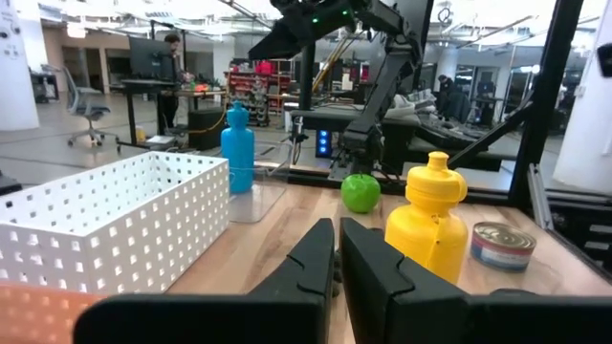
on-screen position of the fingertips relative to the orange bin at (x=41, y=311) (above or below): above
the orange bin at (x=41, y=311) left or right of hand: left
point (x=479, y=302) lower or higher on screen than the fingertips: lower
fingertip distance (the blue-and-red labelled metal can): 44cm
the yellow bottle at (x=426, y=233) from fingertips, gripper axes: right by 9cm, down by 8cm, forward by 13cm
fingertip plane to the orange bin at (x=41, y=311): 11cm
